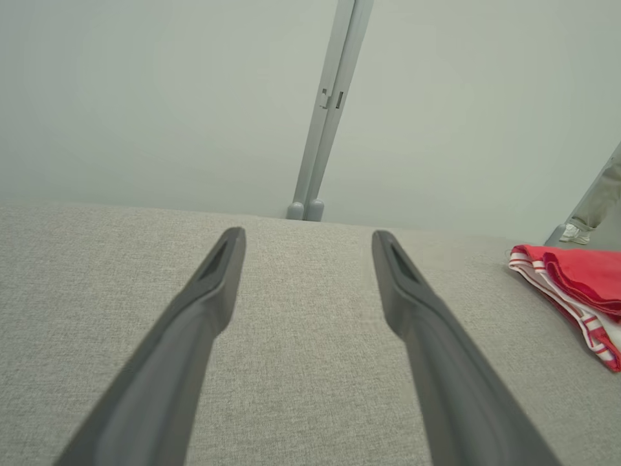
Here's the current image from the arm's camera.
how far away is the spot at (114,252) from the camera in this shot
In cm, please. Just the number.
28.1
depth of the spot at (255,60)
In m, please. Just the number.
0.551
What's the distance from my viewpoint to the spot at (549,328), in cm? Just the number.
34.5
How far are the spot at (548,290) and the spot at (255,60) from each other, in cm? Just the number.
56.4
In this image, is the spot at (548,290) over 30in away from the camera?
no
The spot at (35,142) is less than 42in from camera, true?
yes
